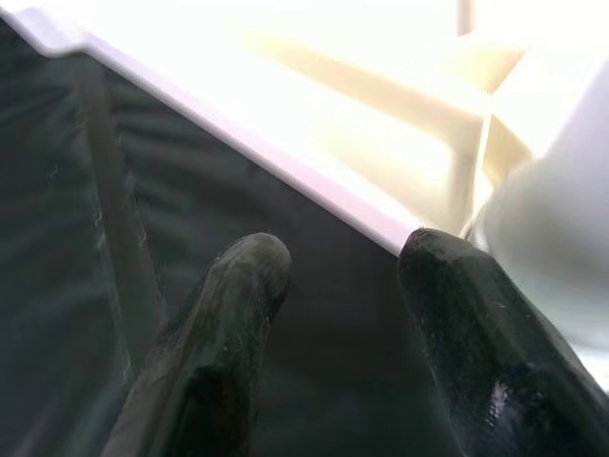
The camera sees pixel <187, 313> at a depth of 0.065m.
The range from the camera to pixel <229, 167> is 0.232m.
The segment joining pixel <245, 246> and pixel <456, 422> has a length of 0.054m.
